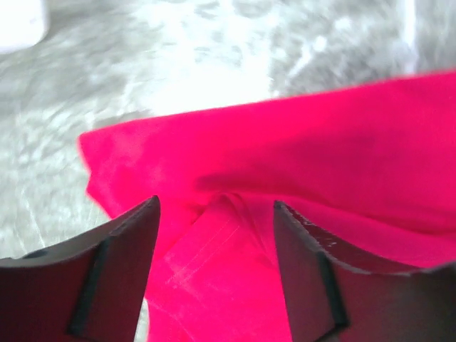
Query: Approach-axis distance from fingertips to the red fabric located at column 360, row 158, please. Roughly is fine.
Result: 0.03m along the approach axis.
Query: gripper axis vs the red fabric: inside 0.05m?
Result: No.
